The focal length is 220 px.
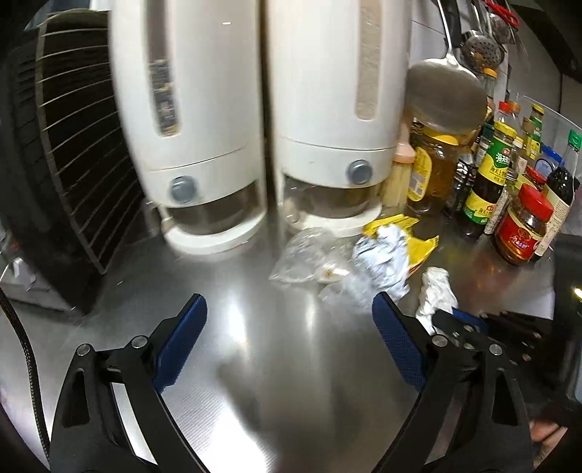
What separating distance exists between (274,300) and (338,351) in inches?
3.11

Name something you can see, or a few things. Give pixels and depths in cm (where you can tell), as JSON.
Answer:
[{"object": "wire rack", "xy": [73, 146]}, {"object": "steel tabletop", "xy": [226, 328], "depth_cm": 18.7}]

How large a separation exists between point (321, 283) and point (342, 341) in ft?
0.217

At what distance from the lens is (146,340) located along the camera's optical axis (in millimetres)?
67

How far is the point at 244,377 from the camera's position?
0.500ft

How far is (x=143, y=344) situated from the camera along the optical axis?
6.5 centimetres

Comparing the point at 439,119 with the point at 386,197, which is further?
the point at 386,197

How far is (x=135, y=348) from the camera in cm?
6.1

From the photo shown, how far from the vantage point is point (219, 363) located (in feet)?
0.526

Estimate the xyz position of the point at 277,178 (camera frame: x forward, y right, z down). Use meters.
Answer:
(0.281, -0.018, -0.073)

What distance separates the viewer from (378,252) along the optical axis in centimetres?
17.8

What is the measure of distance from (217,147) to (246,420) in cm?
23.0

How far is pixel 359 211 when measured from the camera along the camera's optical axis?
0.961 ft

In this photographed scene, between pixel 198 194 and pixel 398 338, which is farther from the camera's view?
pixel 198 194

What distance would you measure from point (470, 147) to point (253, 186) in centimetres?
34.6

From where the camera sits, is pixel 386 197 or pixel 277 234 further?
pixel 386 197

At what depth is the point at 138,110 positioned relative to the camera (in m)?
0.138

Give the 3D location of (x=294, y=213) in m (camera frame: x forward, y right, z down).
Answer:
(0.294, 0.005, -0.028)
